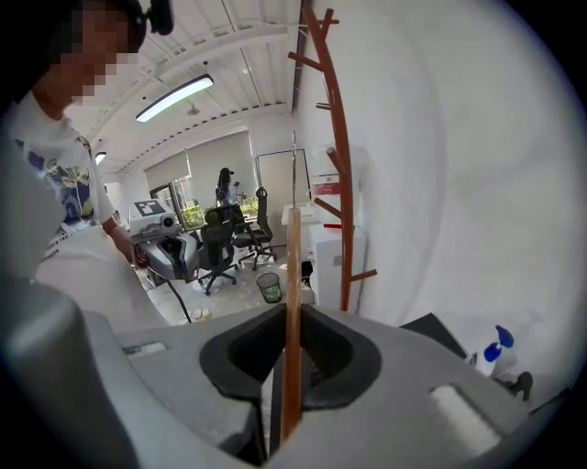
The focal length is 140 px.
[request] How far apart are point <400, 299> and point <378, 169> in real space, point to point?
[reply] 55.4 centimetres
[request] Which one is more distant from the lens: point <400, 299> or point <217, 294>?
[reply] Point <217, 294>
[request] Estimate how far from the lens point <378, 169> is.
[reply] 50.6 centimetres
